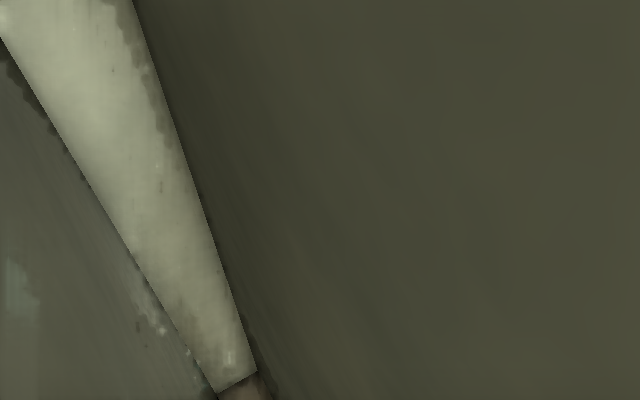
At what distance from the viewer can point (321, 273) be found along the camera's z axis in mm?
339

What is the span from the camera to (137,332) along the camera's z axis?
42.6cm

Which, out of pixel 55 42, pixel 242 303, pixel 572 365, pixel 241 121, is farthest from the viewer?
pixel 242 303

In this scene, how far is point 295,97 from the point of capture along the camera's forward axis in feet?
0.782

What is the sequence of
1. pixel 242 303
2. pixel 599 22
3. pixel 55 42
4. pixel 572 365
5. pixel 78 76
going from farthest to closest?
pixel 242 303 > pixel 78 76 > pixel 55 42 > pixel 572 365 > pixel 599 22

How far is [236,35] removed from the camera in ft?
0.906

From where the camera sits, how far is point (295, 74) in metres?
0.226

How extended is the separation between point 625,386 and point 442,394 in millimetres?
122

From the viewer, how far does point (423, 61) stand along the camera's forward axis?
140 mm

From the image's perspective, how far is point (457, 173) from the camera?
14.9 centimetres

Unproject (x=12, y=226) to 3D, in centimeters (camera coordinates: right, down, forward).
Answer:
(-11.2, 1.0, 20.6)

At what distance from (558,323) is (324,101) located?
114 millimetres

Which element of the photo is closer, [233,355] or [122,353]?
[122,353]

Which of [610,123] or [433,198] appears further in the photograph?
[433,198]

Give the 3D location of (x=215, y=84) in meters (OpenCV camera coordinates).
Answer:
(-0.068, -0.075, 0.370)

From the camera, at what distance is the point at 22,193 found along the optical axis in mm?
254

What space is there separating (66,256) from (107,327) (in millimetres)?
46

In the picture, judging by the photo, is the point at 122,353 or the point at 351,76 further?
the point at 122,353

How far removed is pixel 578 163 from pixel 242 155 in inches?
12.02

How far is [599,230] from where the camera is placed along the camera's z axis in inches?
4.37

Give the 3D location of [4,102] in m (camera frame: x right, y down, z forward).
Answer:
(-0.186, -0.058, 0.334)

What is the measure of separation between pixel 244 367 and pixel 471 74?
137.7 centimetres

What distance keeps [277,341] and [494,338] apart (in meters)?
0.585
